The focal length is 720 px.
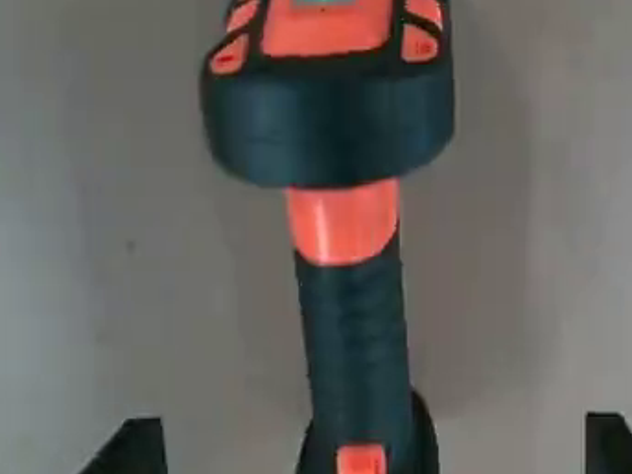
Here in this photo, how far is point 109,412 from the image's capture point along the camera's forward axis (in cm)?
29.4

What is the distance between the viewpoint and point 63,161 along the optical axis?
0.267 meters

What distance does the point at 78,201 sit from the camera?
0.889 ft

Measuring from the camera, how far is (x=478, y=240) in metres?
0.256

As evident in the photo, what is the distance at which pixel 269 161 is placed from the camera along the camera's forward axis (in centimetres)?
17.4

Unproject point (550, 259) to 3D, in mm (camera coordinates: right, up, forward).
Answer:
(86, -8, 255)

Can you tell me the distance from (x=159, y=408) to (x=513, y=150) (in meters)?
0.166

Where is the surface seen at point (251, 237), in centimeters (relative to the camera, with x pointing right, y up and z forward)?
(-2.3, 0.0, 26.7)

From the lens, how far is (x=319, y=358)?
206 mm

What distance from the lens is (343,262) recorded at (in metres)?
0.192

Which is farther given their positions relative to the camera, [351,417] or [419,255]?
[419,255]

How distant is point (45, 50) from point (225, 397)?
142mm

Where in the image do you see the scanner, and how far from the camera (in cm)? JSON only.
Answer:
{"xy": [334, 220], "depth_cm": 18.8}

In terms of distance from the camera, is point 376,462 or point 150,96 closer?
point 376,462

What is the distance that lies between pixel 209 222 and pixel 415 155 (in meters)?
0.113

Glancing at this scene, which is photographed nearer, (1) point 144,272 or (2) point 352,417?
(2) point 352,417

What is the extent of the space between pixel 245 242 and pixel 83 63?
0.084 m

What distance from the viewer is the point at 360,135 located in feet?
0.551
